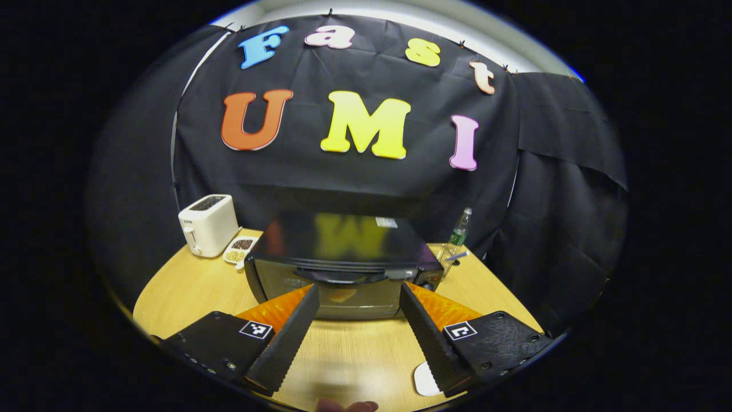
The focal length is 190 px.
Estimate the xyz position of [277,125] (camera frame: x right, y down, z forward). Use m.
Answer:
(-0.319, -0.355, 0.538)

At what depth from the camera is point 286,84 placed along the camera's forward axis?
479mm

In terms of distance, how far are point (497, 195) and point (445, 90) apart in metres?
0.64

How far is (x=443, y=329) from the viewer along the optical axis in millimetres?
68

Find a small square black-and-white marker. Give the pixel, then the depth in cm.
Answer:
(255, 329), 5.9 cm

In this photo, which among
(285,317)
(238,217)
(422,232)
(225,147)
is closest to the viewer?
(285,317)

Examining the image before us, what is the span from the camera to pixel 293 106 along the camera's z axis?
0.53 metres

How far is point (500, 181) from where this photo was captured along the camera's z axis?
745 mm

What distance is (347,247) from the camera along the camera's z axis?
0.28 metres

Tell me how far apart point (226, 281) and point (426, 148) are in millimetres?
828

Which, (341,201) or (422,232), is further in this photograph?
(422,232)

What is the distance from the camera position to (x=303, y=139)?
0.58m

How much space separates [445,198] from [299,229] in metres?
0.64

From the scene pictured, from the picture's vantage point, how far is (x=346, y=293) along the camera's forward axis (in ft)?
0.85

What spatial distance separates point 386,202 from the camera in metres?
0.71

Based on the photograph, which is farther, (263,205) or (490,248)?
(490,248)

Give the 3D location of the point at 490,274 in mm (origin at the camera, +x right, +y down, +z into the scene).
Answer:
(421, 242, 474)

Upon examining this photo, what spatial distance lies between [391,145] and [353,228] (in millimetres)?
446
